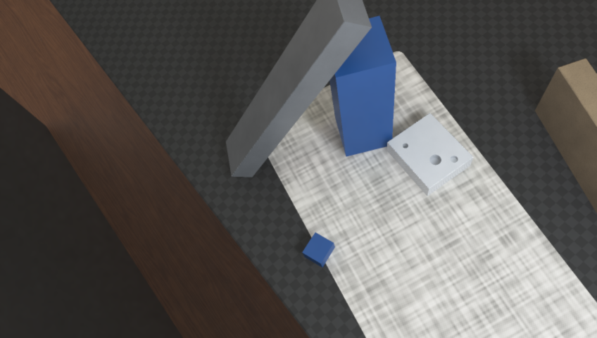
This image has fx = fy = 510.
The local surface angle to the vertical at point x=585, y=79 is 90°.
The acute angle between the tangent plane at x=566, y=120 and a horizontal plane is 90°.
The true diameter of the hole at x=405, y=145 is 0.6cm.
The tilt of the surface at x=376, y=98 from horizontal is 90°.
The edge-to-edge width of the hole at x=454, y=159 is 0.8cm.
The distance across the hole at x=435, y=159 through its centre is 1.2cm.
